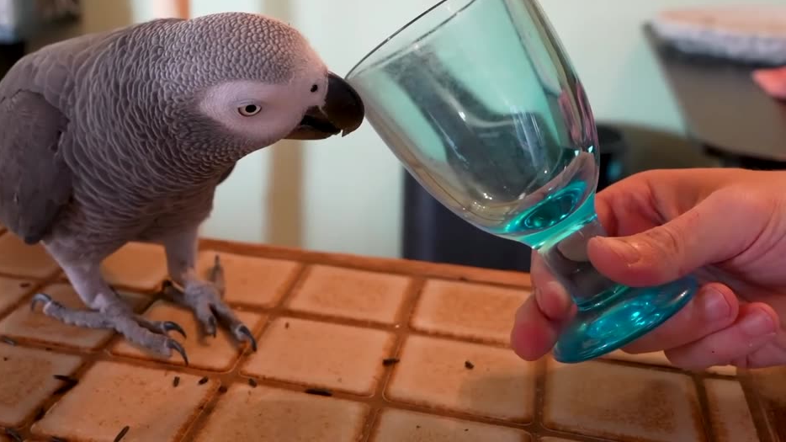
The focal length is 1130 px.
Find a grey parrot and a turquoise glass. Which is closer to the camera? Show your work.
Grey parrot: at (148, 149), depth: about 52.9 cm
Turquoise glass: at (508, 145), depth: about 44.3 cm
Comparison: 44.3 < 52.9
Closer: turquoise glass
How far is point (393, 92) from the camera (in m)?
0.445
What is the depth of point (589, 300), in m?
0.473
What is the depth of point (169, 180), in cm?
53.9
